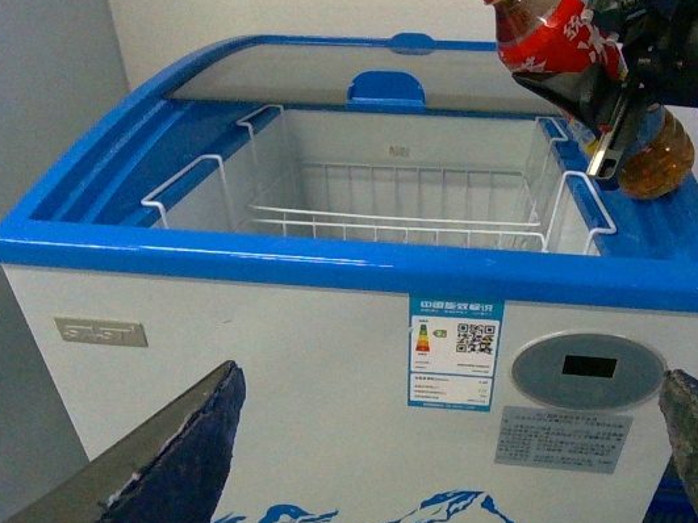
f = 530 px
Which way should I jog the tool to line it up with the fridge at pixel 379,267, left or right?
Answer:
Left.
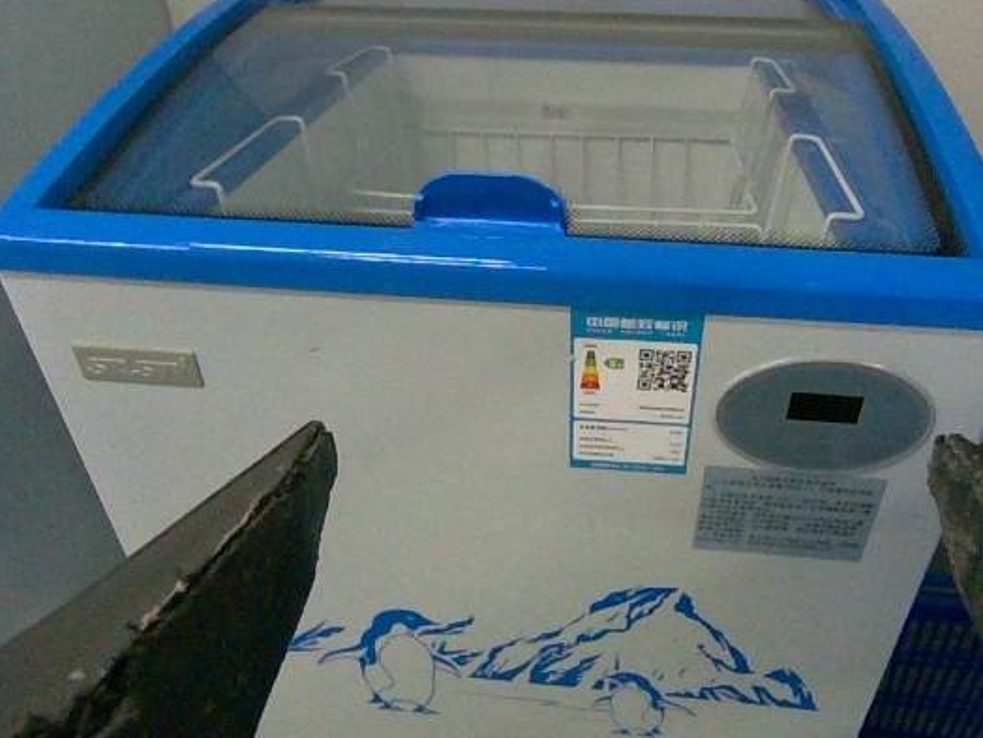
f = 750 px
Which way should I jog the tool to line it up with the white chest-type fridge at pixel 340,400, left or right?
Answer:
Left.
